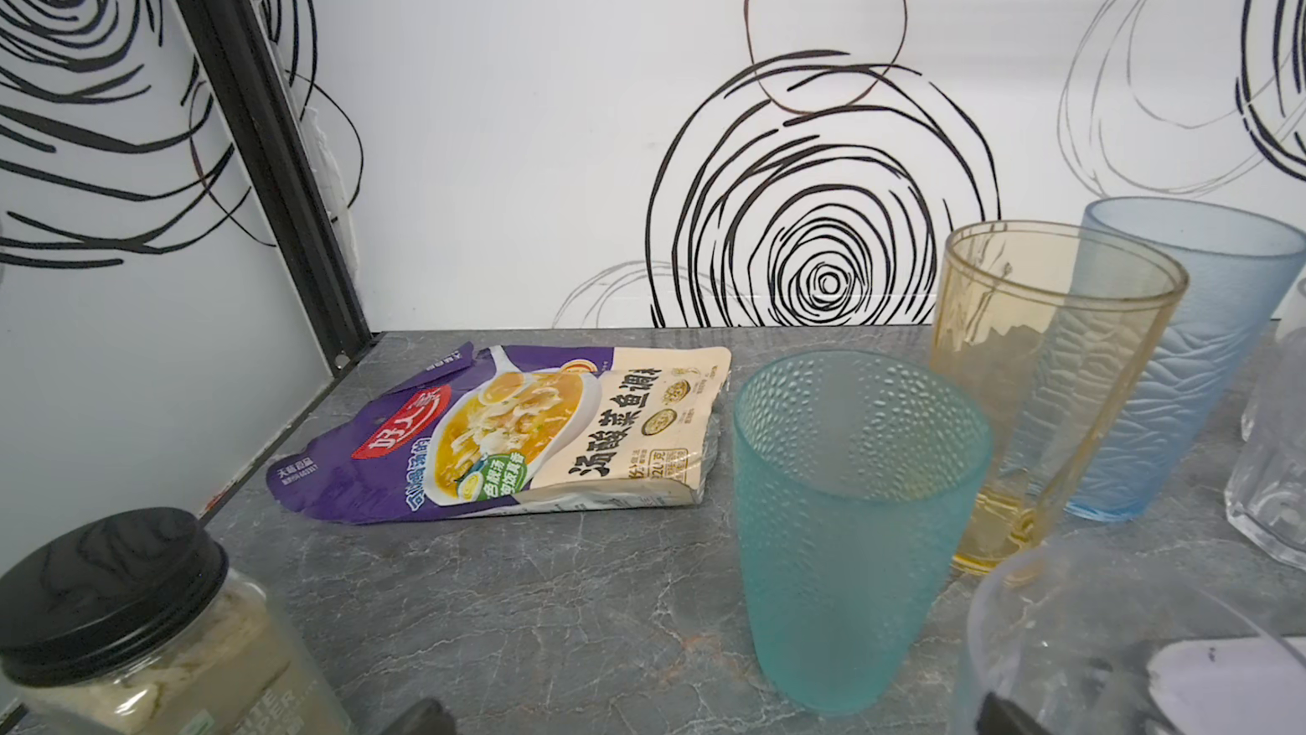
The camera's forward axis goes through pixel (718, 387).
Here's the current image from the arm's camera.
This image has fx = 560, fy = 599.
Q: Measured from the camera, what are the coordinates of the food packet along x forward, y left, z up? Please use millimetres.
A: (329, 113, -15)
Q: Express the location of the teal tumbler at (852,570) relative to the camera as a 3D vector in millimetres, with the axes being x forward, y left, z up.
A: (163, -39, -47)
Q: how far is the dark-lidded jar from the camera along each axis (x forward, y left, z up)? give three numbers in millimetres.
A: (137, 139, -57)
